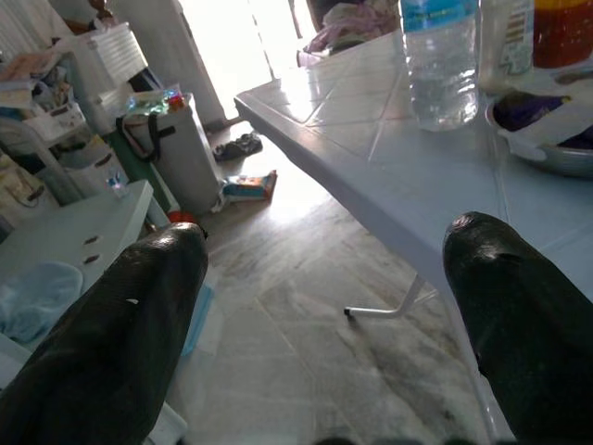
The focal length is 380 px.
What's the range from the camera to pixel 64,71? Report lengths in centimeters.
135.7
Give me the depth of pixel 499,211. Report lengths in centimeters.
24.9
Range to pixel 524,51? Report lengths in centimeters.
37.5
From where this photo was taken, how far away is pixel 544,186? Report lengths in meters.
0.256
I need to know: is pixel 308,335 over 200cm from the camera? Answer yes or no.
no
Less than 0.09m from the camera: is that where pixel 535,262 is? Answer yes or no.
yes
